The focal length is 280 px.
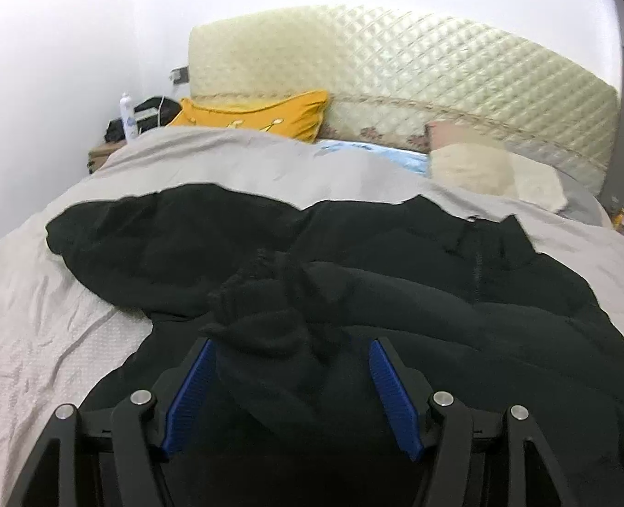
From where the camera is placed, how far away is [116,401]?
15.6 centimetres

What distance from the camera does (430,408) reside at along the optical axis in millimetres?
70

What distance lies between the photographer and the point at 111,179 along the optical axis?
626 millimetres

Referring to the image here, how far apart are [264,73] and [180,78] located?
0.54 m

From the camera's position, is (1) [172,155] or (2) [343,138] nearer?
(1) [172,155]

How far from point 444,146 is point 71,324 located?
898 mm

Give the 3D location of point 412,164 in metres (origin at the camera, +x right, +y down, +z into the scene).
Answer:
(0.275, -0.242, 0.708)

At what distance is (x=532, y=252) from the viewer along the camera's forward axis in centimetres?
31.6

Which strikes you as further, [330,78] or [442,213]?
[330,78]

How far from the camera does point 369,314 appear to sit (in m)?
0.17

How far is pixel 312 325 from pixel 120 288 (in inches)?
9.89

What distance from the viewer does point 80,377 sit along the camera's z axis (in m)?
0.20

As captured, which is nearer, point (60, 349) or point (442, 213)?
point (60, 349)

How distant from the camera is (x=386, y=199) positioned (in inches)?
18.82

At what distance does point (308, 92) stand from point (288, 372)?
946 mm

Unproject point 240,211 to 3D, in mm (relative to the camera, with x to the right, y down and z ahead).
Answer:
(-78, -47, 303)

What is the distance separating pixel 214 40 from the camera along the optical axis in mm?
854

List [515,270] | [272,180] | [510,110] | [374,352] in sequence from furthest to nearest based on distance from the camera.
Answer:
[510,110] > [272,180] > [515,270] > [374,352]

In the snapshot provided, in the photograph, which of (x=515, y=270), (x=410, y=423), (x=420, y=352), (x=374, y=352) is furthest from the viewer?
(x=515, y=270)

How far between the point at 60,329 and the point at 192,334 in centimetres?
22.5

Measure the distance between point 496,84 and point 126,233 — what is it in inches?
41.31

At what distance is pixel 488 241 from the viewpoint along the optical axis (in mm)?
329

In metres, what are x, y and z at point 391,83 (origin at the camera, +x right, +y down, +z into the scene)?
(0.272, -0.565, 0.793)
